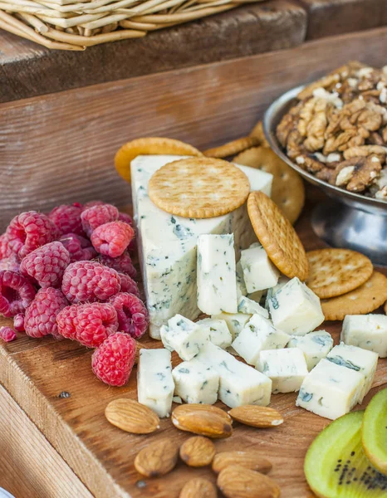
camera range to the whole almond at (246, 484) (centimetres): 36.8
3D dist the whole almond at (246, 484) to the blue cheese cube at (217, 274) (centimetres): 10.4
distance camera to the raspberry at (88, 323) (centimetres): 41.4
